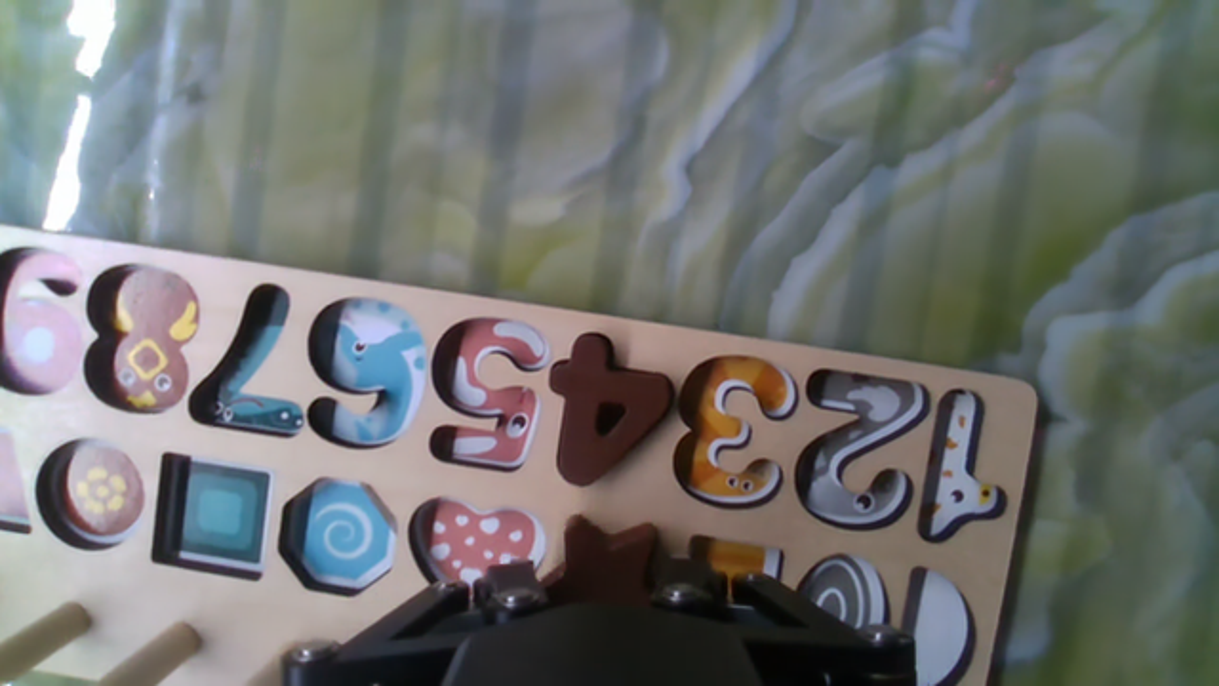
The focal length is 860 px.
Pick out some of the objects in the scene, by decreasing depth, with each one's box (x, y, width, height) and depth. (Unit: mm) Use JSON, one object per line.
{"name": "wooden puzzle board", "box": [0, 229, 1036, 455], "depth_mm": 283}
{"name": "red number five piece", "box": [0, 250, 84, 144], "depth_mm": 282}
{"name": "teal square piece", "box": [154, 455, 118, 124], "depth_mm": 282}
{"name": "teal number seven piece", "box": [190, 286, 115, 150], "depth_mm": 280}
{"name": "red heart piece", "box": [410, 497, 135, 86], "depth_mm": 279}
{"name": "red number five piece", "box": [432, 318, 118, 153], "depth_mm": 275}
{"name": "brown number four piece", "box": [550, 333, 124, 153], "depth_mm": 266}

